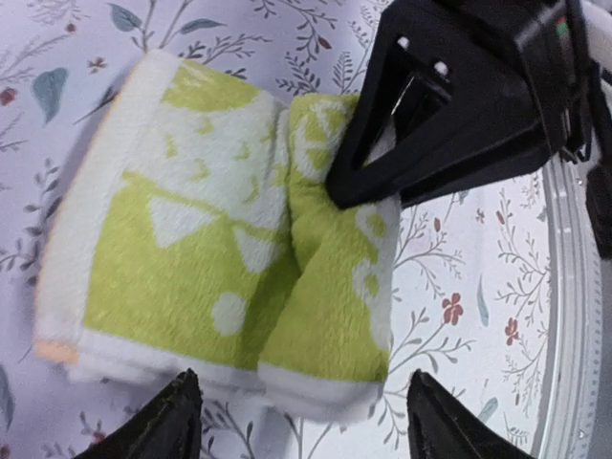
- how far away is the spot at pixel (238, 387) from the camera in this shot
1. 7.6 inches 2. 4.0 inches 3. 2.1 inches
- 2.
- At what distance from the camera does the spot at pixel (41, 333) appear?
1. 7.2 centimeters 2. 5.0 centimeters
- 1.
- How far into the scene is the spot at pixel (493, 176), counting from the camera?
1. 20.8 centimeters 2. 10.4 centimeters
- 2.
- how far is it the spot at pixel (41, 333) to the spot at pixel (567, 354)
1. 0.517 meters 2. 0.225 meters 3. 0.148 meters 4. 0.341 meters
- 4.
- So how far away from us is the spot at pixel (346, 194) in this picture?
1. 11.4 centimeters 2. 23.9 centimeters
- 1.
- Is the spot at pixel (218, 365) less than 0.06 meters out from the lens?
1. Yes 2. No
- 2.
